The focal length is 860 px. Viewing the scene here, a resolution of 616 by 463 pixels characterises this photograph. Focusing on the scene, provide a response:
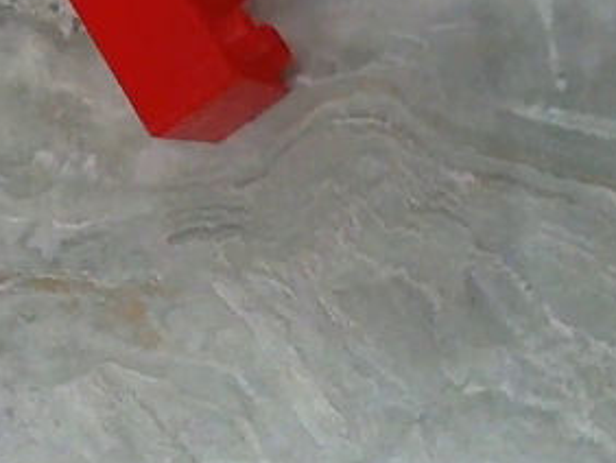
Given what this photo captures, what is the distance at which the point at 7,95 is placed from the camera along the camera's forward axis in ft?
0.63

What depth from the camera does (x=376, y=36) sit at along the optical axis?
168 mm

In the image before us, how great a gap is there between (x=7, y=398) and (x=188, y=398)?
0.150 ft

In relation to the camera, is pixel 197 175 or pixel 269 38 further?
pixel 197 175

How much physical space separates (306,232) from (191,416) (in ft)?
0.16

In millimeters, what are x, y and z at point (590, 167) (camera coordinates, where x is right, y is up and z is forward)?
(52, 12, 158)

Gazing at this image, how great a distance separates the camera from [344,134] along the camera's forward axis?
17.1 cm

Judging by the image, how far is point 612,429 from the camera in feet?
0.53

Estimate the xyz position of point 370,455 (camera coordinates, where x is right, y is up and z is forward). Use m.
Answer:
(0.013, -0.045, 0.174)

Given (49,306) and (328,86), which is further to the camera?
(49,306)

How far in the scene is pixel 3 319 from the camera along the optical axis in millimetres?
196

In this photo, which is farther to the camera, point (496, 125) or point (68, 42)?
point (68, 42)

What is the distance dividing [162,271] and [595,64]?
97mm

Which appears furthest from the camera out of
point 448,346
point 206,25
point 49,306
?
point 49,306

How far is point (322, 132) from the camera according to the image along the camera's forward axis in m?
0.17

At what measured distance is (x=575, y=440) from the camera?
0.532ft

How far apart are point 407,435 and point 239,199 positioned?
59mm

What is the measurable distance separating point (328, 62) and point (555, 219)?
0.177ft

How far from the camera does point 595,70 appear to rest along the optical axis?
15.7 centimetres

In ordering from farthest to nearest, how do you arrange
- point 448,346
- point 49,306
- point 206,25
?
point 49,306, point 448,346, point 206,25

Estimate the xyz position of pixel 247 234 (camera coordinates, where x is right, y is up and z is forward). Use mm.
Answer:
(-12, -1, 178)

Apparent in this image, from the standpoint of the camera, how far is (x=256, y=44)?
15.1cm

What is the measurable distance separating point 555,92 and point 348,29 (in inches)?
1.66
